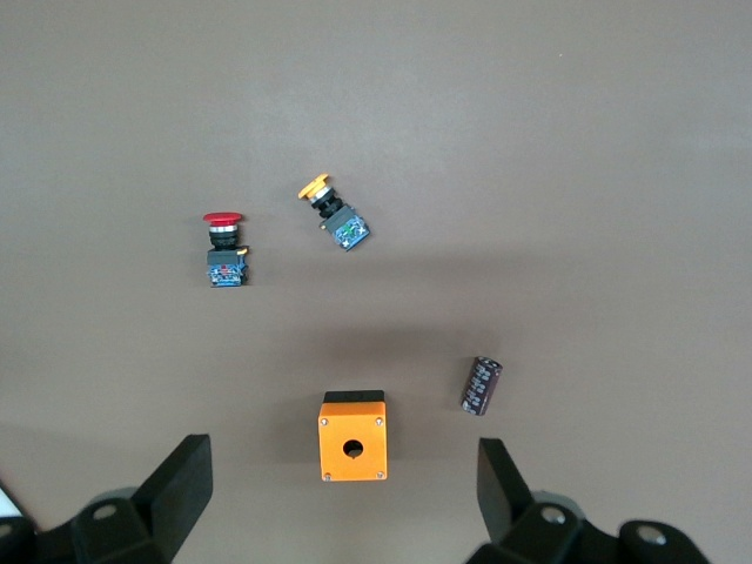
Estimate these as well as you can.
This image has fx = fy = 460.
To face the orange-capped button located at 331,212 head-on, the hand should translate 35mm left and 98mm up.
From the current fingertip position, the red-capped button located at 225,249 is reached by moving 152mm left, 58mm up and 338mm forward.
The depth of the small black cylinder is 516mm.
